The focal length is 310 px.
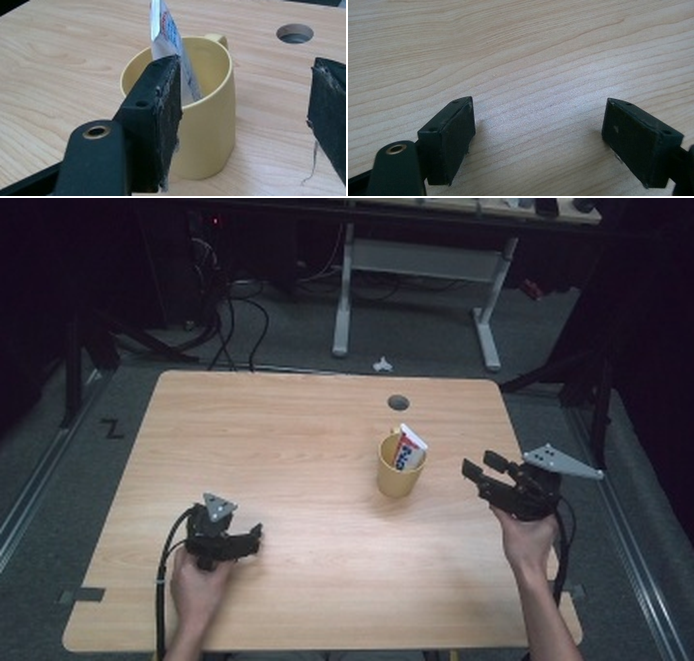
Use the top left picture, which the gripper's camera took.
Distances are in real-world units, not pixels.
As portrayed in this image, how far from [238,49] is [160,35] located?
0.807 feet

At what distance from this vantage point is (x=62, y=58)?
47.6 cm

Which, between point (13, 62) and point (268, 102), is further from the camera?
point (13, 62)

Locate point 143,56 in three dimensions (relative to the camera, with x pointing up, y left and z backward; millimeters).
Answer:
(35, 24, -260)

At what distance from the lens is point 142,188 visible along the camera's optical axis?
8.2 cm

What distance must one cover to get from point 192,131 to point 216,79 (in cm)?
6.7

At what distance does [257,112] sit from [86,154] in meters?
0.268

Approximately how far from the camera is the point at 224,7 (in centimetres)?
48.3

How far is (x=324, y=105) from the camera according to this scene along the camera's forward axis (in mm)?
88

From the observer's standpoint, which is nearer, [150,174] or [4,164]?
[150,174]

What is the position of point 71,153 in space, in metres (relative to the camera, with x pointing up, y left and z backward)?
(-0.011, 0.020, -0.066)

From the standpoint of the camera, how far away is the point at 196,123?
8.46 inches

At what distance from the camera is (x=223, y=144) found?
25.4cm

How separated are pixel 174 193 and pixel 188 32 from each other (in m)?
0.253

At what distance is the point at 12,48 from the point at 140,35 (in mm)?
219

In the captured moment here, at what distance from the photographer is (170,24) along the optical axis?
196mm

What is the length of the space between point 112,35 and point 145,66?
0.251 metres

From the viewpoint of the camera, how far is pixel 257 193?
253 mm

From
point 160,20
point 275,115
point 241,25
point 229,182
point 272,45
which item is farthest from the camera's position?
point 241,25

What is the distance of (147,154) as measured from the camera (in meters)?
0.078

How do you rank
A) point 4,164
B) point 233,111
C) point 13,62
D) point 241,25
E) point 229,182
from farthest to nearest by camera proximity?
point 13,62, point 241,25, point 4,164, point 229,182, point 233,111

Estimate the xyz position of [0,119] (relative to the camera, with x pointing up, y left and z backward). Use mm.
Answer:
(-24, 205, -406)

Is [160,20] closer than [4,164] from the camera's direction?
Yes
